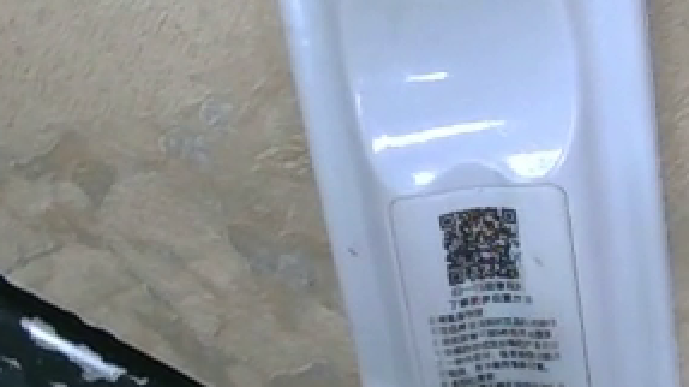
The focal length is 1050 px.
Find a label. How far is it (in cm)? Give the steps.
Position in the image: (486, 243)
Opposite edges: (413, 353), (582, 329)
Size in pixels = sqrt((582 - 413)^2 + (353 - 329)^2) = 171 px
Real size: about 2.5 cm
Depth = focal length * real size / size in pixels = 1050 * 2.5 / 171 = 15.4 cm
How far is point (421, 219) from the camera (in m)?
0.144
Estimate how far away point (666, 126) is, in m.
0.156
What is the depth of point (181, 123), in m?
0.164
